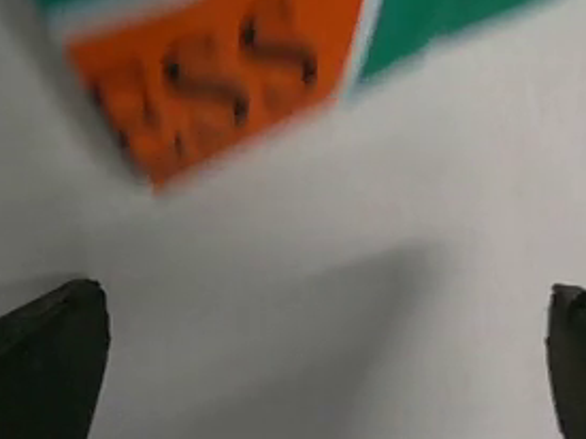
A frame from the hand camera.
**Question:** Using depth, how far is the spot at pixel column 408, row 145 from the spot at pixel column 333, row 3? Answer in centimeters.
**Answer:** 5.0 centimeters

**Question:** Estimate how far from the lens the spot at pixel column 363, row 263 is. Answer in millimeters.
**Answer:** 177 millimeters

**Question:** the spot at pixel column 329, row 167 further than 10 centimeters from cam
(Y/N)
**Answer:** Y

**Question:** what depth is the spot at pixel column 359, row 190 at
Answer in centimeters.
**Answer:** 17.0 centimeters

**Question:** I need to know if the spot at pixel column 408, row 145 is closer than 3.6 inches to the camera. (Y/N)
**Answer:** N

